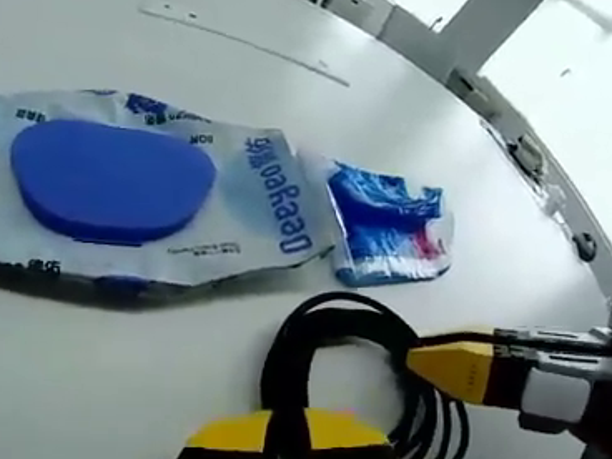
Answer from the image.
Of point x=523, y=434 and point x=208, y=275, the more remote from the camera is point x=523, y=434.
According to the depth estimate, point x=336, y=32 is 70.9 cm from the camera.
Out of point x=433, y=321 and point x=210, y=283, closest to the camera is point x=210, y=283.
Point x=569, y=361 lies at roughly 11.6 cm from the camera.
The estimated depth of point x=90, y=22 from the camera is 23.7 cm.
